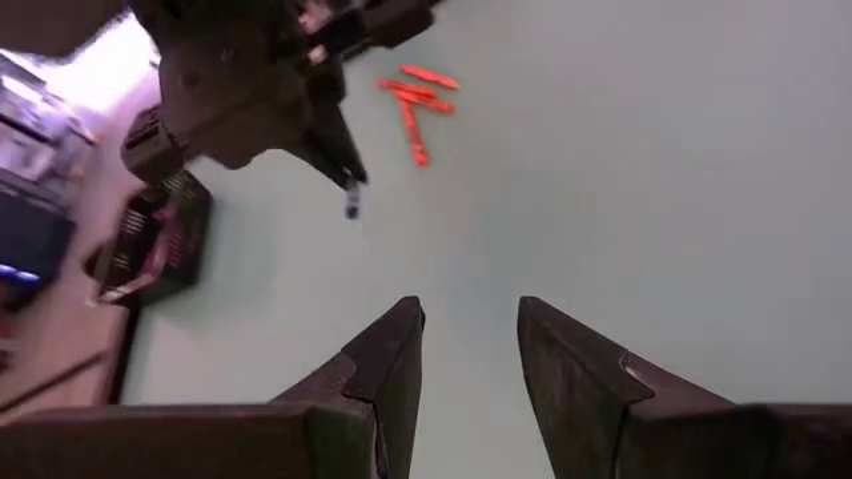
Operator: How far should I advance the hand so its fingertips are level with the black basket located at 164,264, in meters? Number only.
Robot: 0.312
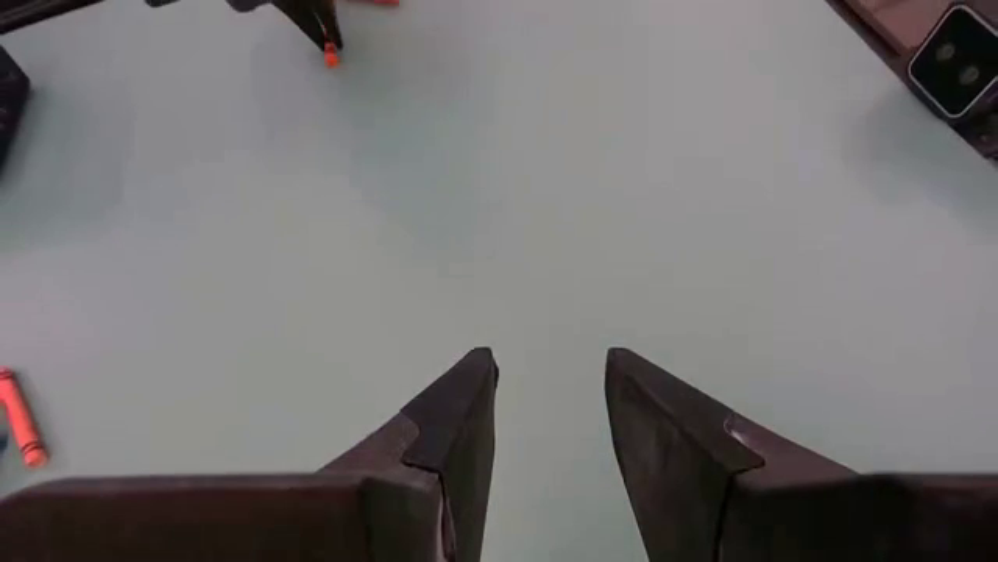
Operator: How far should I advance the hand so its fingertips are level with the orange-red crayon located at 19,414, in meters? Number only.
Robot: 0.154
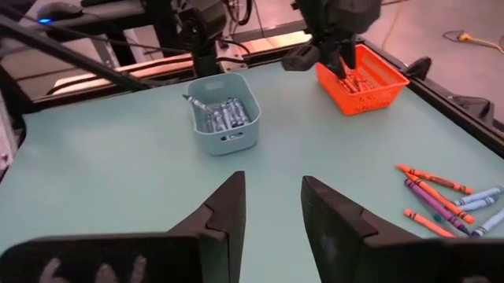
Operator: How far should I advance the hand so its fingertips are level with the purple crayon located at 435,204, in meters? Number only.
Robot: 0.171
